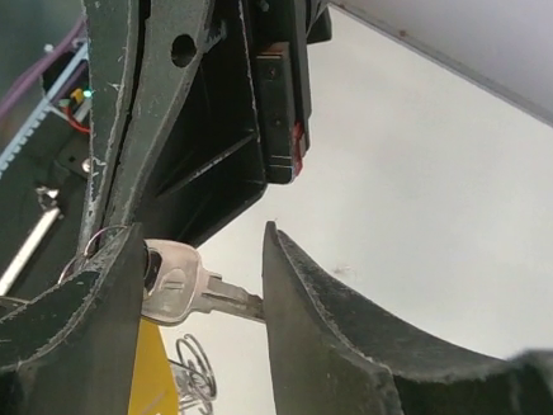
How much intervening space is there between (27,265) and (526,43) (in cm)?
62.9

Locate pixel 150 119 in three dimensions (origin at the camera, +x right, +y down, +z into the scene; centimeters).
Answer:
(-3.6, -2.5, 15.3)

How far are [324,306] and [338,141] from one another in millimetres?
546

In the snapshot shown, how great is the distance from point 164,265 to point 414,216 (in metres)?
0.514

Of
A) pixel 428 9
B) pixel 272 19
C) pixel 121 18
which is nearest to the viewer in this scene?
pixel 121 18

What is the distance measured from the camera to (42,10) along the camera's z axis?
22.52 inches

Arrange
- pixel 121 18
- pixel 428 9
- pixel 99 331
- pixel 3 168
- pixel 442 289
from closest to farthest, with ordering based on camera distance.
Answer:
1. pixel 99 331
2. pixel 121 18
3. pixel 3 168
4. pixel 442 289
5. pixel 428 9

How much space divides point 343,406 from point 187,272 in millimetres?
92

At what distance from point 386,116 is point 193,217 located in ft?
1.679

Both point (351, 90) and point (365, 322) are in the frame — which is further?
point (351, 90)

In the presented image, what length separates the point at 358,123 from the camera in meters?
0.644

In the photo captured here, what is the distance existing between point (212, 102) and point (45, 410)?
13.9 centimetres

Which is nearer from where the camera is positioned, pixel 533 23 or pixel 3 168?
pixel 3 168

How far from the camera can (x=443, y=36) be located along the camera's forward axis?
733mm

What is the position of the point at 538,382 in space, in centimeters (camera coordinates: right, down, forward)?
(1.5, 1.0, 3.5)

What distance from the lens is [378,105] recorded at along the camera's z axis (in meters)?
0.659

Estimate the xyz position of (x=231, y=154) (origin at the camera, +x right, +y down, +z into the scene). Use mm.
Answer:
(-16, -18, 189)

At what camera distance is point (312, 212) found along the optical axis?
0.597m

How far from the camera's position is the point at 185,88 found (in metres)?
0.153

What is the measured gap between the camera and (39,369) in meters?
0.059

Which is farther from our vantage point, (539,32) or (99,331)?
(539,32)

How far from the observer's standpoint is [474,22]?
69.7 cm

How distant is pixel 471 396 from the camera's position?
0.043 meters
